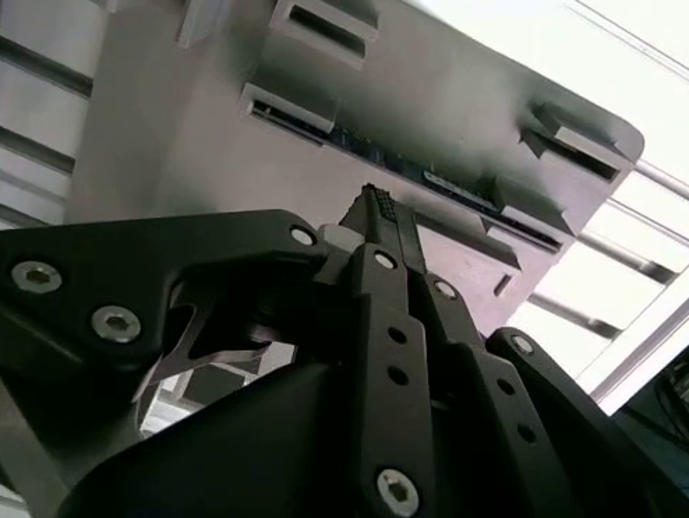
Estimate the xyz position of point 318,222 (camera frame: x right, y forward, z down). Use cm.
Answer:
(-1.2, 25.2, -1.7)

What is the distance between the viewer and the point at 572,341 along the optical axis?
0.293 metres

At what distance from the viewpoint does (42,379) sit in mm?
72

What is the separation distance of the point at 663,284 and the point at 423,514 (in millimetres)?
257

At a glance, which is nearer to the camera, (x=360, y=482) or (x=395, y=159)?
(x=360, y=482)

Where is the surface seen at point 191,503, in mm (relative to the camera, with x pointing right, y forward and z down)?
(-17, 60, 27)

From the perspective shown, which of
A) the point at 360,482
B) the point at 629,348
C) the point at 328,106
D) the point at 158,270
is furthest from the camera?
the point at 629,348

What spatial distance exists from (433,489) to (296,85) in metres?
0.182

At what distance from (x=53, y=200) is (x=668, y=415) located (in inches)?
51.49

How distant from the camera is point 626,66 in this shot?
0.217 meters

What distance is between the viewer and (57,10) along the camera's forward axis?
21.5 centimetres

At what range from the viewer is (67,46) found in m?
0.222

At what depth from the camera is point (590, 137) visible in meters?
0.206

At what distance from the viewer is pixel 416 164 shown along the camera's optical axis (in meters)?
0.234

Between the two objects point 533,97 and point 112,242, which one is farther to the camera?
point 533,97

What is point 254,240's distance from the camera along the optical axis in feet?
0.362

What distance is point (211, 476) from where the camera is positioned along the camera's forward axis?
2.53 inches

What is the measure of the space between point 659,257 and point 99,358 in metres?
0.267

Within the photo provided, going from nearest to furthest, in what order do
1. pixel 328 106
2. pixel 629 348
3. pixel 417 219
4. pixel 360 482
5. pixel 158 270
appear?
pixel 360 482 < pixel 158 270 < pixel 328 106 < pixel 417 219 < pixel 629 348

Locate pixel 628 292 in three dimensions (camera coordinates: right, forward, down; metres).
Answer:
(0.141, 0.275, 0.017)

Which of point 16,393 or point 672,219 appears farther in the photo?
point 672,219

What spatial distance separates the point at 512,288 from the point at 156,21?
194 mm

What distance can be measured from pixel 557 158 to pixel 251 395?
0.552 feet
